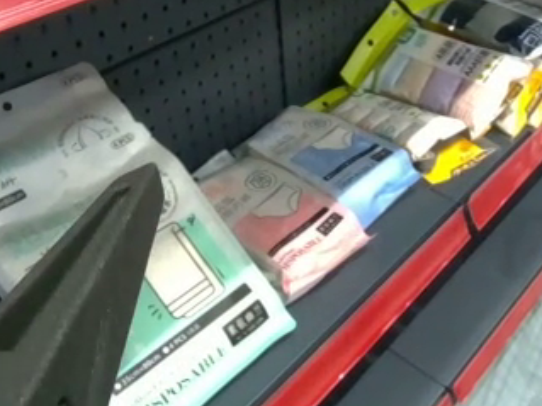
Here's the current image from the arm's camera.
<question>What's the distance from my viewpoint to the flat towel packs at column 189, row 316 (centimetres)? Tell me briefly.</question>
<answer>Roughly 48.0 cm from the viewpoint.</answer>
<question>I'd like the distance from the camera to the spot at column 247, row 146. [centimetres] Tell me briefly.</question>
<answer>68.6 cm from the camera.</answer>
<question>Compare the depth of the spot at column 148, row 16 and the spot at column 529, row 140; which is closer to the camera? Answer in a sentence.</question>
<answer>The spot at column 148, row 16 is nearer.</answer>
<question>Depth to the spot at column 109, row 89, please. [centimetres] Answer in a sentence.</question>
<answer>I'd estimate 60.5 cm.</answer>
